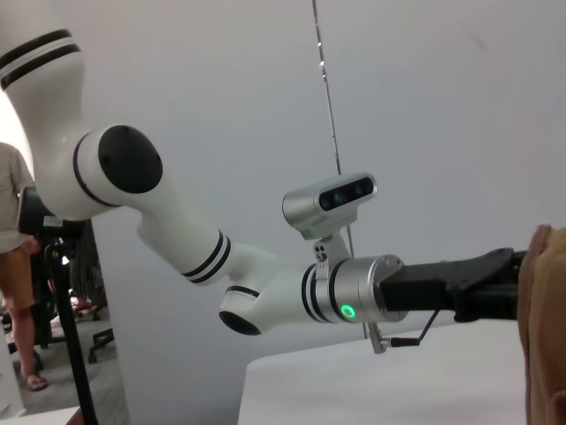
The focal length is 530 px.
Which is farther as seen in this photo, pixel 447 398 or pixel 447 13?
pixel 447 13

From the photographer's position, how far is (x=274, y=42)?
80.4 cm

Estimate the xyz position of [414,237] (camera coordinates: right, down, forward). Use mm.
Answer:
(198, 38, 846)

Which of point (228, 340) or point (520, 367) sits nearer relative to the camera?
point (520, 367)

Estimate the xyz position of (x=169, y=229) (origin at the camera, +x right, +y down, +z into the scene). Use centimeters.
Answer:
(-11.4, 1.5, 51.0)

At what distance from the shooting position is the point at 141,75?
80.2 centimetres

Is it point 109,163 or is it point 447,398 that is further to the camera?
point 447,398

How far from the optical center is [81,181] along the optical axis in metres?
0.456

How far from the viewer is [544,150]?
842 millimetres

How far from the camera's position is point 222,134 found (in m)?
0.815

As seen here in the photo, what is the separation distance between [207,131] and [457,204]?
405 millimetres

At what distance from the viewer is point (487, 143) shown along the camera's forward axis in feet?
2.744

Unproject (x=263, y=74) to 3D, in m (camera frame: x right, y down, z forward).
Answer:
(-0.039, -0.209, 0.809)

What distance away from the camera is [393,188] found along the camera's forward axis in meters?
0.836

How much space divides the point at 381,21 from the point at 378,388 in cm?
52.6

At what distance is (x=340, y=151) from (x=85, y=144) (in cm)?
45.1

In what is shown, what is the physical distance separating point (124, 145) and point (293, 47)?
42.5cm

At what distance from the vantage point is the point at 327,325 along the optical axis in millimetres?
868

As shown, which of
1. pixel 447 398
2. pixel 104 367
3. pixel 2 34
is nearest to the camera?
pixel 2 34

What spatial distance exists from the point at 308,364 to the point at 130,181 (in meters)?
0.460

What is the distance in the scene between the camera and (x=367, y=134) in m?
0.825

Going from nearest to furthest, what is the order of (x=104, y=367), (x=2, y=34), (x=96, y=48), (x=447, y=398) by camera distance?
1. (x=2, y=34)
2. (x=447, y=398)
3. (x=96, y=48)
4. (x=104, y=367)

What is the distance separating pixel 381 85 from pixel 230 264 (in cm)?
40.7
